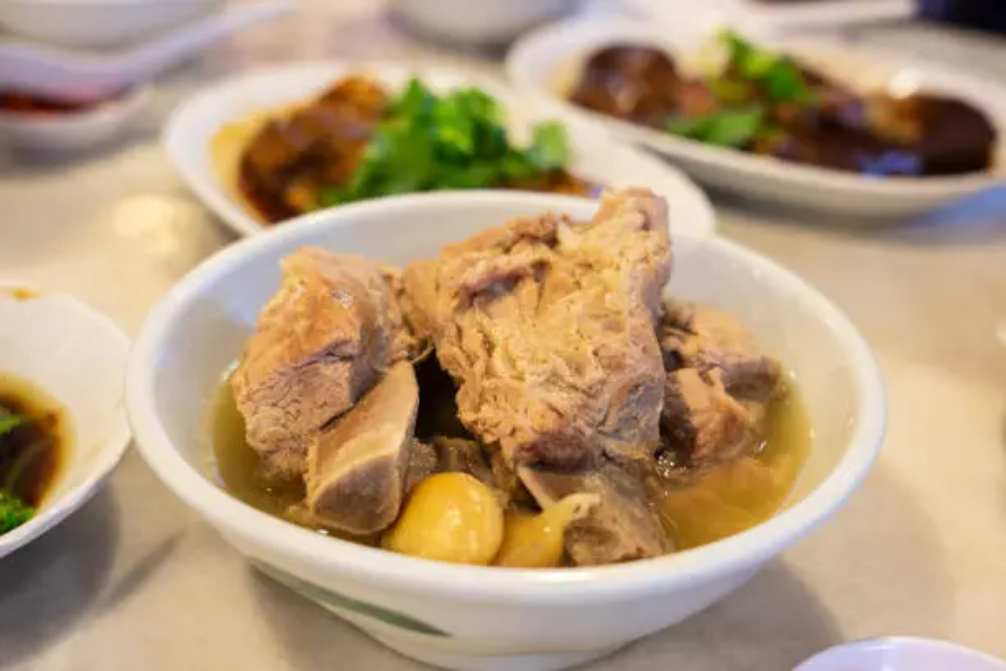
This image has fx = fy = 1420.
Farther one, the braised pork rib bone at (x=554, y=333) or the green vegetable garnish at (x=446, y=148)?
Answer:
Farther: the green vegetable garnish
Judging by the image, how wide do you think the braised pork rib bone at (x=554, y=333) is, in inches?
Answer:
My estimate is 2.1 inches.
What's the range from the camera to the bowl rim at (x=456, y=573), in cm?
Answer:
26.7 centimetres, roughly.
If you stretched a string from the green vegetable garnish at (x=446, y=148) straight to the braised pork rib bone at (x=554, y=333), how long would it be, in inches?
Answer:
Looks like 7.6 inches.
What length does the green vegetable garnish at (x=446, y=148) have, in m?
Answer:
Probably 0.088 metres.
